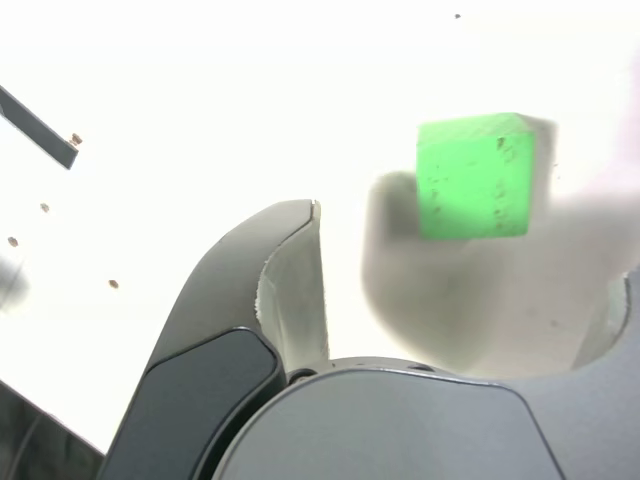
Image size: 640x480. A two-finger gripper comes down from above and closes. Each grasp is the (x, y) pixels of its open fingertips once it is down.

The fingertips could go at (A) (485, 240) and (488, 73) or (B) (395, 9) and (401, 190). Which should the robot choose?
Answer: A

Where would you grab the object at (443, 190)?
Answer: [[392, 171], [546, 160]]

